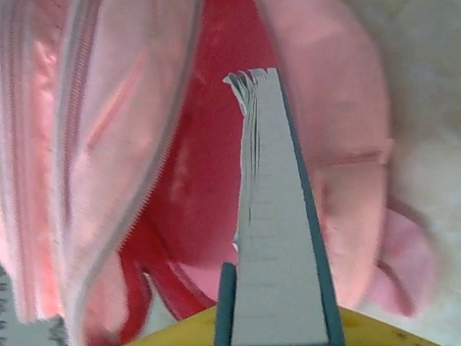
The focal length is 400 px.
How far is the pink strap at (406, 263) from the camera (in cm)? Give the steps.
True span ≈ 5.7 cm
Edge pixels: (395, 313), (416, 224)
Span in pixels = √((416 - 395)² + (313 - 224)²) = 91 px
Depth = focal length · true span / span in pixels = 400 · 5.7 / 91 = 25.1 cm
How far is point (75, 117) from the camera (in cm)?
17.4
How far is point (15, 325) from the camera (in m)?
0.652
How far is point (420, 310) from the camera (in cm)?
23.4
